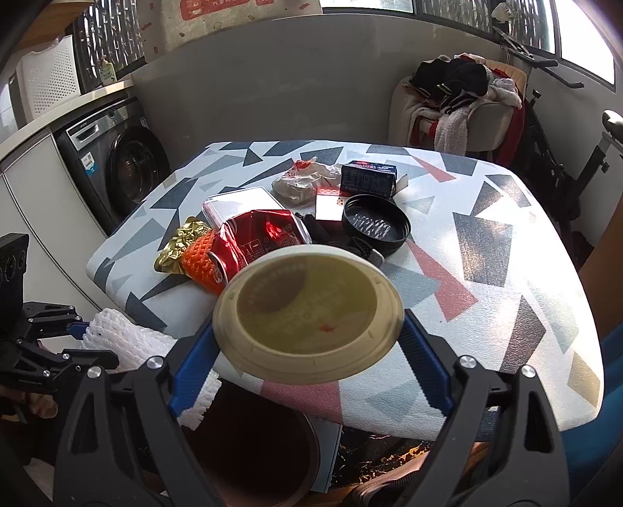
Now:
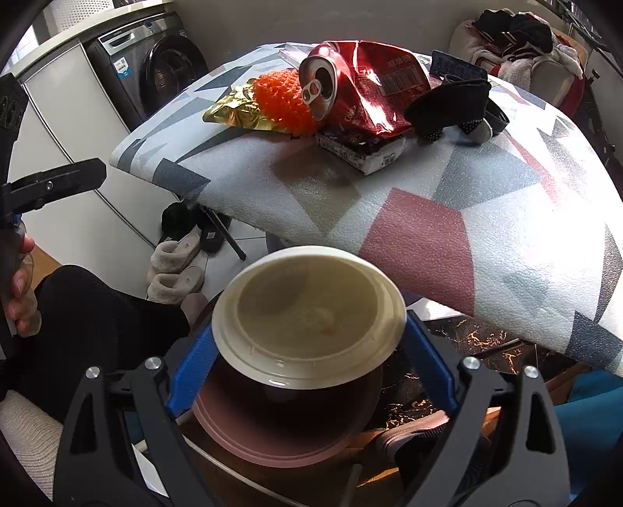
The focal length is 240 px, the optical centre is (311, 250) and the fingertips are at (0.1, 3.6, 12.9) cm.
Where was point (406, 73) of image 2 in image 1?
[288, 241]
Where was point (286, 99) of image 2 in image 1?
[205, 273]
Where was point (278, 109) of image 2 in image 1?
[201, 280]
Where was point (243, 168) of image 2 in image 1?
[187, 318]
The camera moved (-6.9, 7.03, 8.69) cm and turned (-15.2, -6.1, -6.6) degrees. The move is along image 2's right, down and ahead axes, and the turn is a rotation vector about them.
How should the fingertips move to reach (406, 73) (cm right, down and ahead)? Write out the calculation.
In image 1: (288, 241)
Lens distortion: too large to triangulate
Depth by eye ≈ 14.3 cm
Right of the camera ≈ 7.7 cm
Down from the camera ≈ -14.3 cm
Offset = (right, down, depth) - fingertips = (7.7, -14.3, 14.3) - (0.1, 3.6, 12.9) = (7.6, -17.9, 1.4) cm
Between the fingers? no
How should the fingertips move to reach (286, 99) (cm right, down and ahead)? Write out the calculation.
In image 1: (205, 273)
Lens distortion: too large to triangulate
Depth by eye ≈ 16.8 cm
Right of the camera ≈ -2.1 cm
Down from the camera ≈ -12.3 cm
Offset = (right, down, depth) - fingertips = (-2.1, -12.3, 16.8) - (0.1, 3.6, 12.9) = (-2.2, -15.9, 3.9) cm
Between the fingers? no
